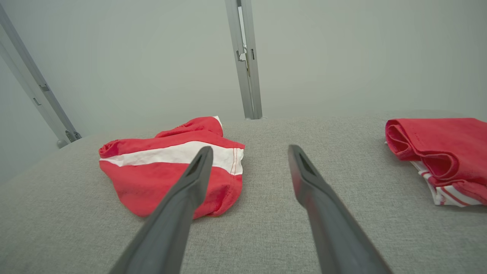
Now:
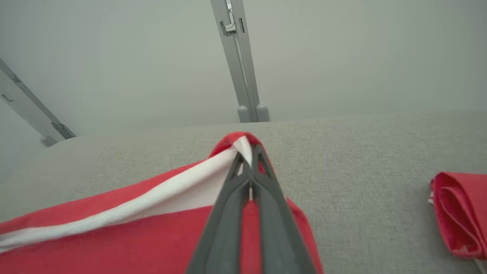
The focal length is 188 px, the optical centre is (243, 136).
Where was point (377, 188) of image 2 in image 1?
[352, 139]
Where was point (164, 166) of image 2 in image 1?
hidden
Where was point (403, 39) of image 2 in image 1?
[371, 68]
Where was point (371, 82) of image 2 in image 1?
[350, 100]
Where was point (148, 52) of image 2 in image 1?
[175, 70]
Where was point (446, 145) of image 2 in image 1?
hidden
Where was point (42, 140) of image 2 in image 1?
[58, 144]
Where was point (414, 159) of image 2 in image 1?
[377, 127]
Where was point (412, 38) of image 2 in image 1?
[377, 67]
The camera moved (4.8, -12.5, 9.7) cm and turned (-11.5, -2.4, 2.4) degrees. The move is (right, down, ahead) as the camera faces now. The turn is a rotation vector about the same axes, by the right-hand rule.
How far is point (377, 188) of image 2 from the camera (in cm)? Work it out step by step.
Same point in image 1: (352, 139)
Lens distortion: small
Without the rotation = (352, 139) rotated by (11.5, 2.4, -2.4) degrees = (364, 95)
Parallax in y = 95 − 188 = -93 px
Pixels from centre = 95 − 136 = -41 px
Depth = (focal length × move down − pixels from centre × move ahead) ÷ parallax = (188 × (-12.5) − (-41) × 9.7) ÷ (-93) = (-2350 − (-397.7)) ÷ (-93) = -1952.3 ÷ (-93) = 21.0 cm
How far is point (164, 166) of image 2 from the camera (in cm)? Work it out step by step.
Same point in image 1: hidden, so can't triangulate
Estimated depth ≈ 30.9 cm
